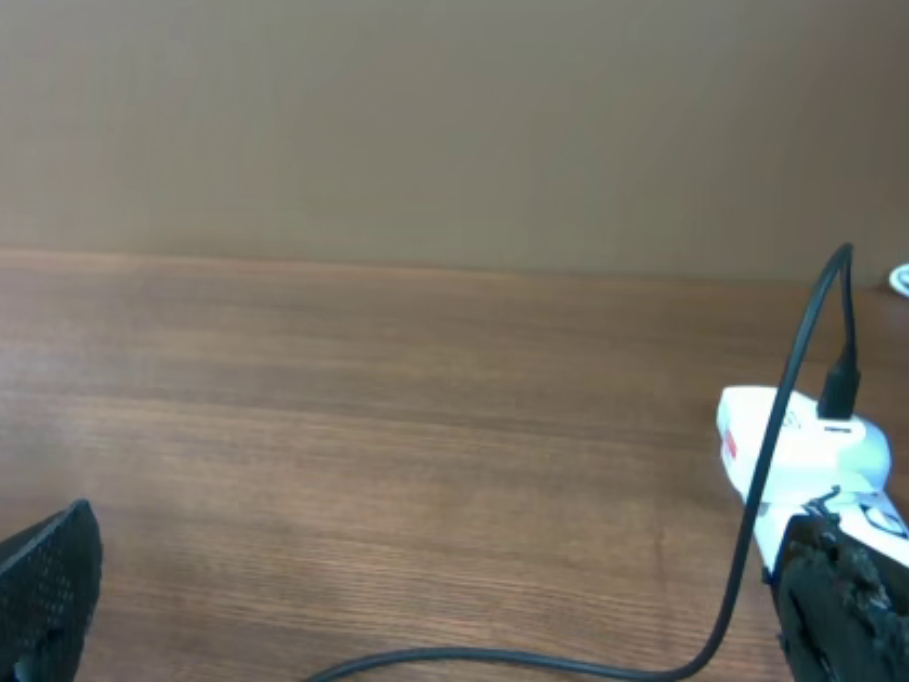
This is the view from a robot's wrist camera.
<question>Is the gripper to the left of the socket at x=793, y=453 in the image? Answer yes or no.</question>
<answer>yes</answer>
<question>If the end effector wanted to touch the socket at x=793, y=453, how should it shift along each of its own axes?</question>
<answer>right by 0.163 m, then down by 0.132 m, then forward by 0.193 m</answer>
